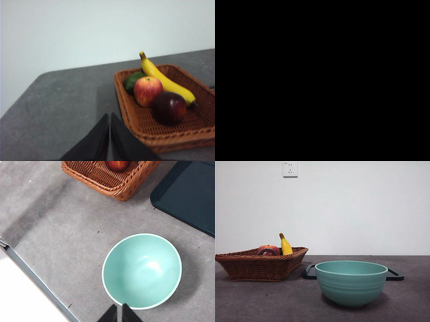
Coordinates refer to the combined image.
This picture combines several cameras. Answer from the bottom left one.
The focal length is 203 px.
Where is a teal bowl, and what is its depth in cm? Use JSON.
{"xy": [142, 271], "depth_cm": 35.3}
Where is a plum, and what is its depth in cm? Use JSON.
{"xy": [117, 161], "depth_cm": 42.0}
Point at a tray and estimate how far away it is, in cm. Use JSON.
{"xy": [214, 194], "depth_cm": 36.6}
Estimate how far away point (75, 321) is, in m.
0.364
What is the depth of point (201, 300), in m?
0.308
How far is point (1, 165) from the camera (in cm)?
65.3
